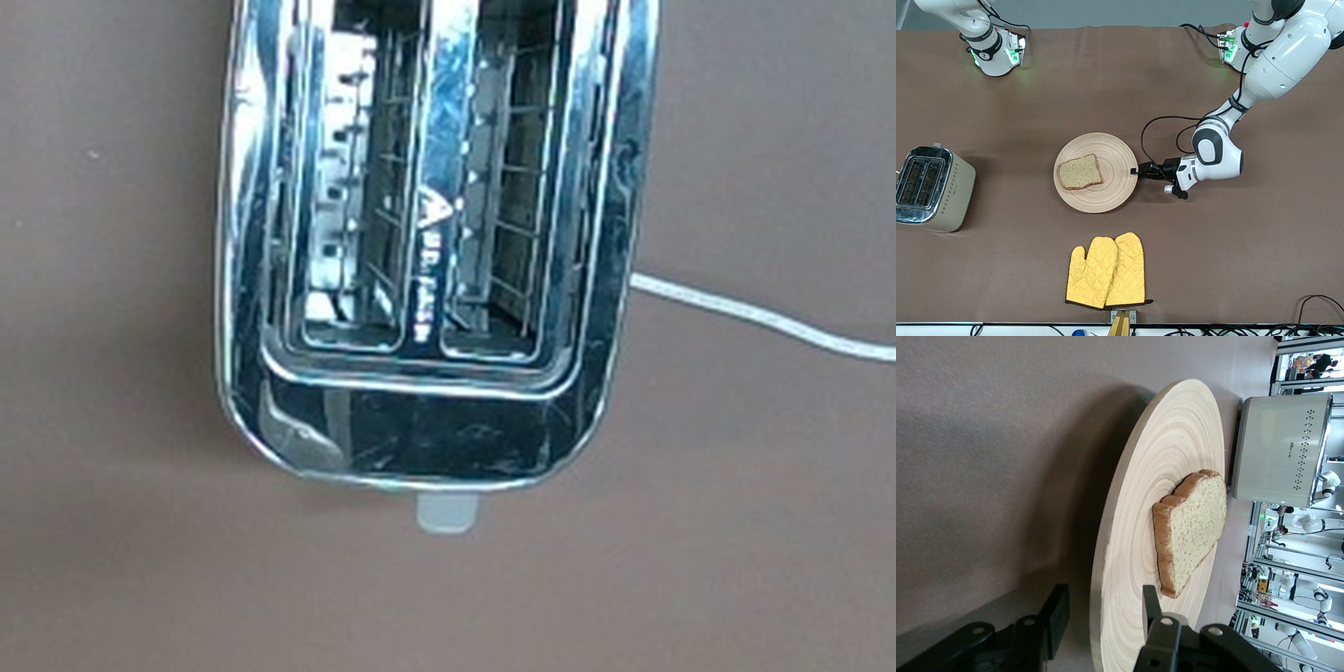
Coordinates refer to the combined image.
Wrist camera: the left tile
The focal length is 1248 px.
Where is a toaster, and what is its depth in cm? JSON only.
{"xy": [438, 182], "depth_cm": 46.3}
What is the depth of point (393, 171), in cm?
50.3
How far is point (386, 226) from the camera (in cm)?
50.4
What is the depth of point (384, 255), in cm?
51.1
